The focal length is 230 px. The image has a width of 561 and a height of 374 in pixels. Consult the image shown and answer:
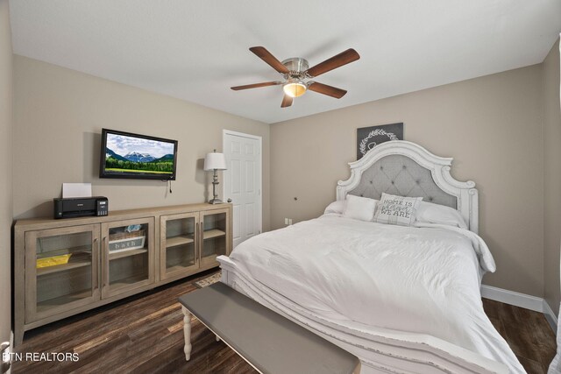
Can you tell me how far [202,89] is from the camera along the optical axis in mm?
2984

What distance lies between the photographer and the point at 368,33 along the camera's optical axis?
72.7 inches

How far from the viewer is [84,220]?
7.18 ft

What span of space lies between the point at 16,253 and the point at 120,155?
1252 mm

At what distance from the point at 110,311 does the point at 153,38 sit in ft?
8.55

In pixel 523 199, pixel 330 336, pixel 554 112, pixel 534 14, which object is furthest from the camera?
pixel 523 199

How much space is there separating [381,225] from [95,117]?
3453 mm

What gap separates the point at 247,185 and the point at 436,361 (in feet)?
12.1

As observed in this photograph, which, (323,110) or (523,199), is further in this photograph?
(323,110)

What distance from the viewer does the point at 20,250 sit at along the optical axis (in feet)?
6.07

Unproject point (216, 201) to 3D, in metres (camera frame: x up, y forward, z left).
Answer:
(-0.22, 3.55, 0.99)

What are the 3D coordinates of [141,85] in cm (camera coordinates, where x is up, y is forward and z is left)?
(125, 285, 171)

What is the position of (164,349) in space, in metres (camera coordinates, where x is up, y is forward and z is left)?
(-1.26, 1.79, 0.90)

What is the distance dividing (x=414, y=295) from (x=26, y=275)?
2.82 m

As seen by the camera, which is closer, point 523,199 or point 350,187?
point 523,199

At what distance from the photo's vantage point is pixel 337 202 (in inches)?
137

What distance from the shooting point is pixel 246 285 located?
1851mm

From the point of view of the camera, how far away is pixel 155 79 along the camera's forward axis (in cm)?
269

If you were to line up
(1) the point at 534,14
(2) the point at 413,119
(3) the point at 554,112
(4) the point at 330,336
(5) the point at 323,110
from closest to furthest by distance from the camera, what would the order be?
(4) the point at 330,336, (1) the point at 534,14, (3) the point at 554,112, (2) the point at 413,119, (5) the point at 323,110

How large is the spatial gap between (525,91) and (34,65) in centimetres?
490

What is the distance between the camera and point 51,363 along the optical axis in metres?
1.67

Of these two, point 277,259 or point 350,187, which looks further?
point 350,187

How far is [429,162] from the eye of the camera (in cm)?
291
